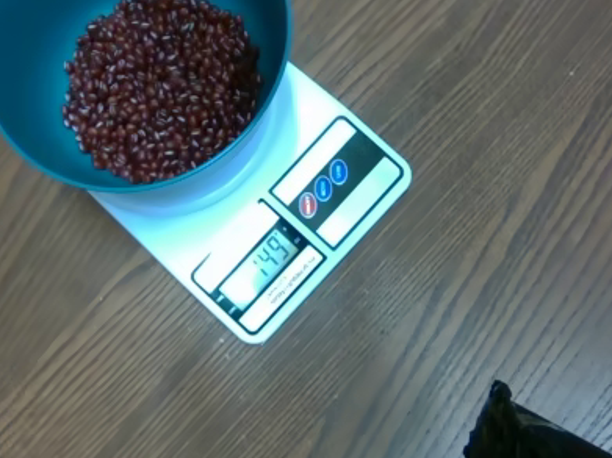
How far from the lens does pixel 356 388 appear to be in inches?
12.69

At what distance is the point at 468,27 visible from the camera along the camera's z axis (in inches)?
14.30

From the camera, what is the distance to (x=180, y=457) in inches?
12.37

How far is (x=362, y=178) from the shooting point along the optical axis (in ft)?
1.076

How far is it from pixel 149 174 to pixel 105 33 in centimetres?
9.5

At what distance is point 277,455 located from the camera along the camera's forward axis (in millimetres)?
315

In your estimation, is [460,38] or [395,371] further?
[460,38]

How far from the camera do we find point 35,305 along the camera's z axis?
331 mm

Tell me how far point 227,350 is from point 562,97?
0.273 metres

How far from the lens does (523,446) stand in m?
0.086

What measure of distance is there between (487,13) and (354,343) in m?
0.240

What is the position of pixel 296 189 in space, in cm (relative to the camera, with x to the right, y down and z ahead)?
(-0.7, -2.4, 32.4)

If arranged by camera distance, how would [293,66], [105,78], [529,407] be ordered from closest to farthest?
[105,78], [529,407], [293,66]

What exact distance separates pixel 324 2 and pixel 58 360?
1.020 ft

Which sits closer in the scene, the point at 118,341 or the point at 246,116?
the point at 246,116

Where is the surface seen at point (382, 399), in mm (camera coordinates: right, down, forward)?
(47, 106, 321)

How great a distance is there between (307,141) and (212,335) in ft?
0.459

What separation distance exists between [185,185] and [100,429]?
173mm

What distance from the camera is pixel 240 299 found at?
315 millimetres

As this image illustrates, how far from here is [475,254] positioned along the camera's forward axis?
337mm

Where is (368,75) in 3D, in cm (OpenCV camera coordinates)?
(4.1, -10.5, 35.8)

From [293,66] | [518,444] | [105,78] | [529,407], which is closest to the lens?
[518,444]

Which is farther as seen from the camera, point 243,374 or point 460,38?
point 460,38
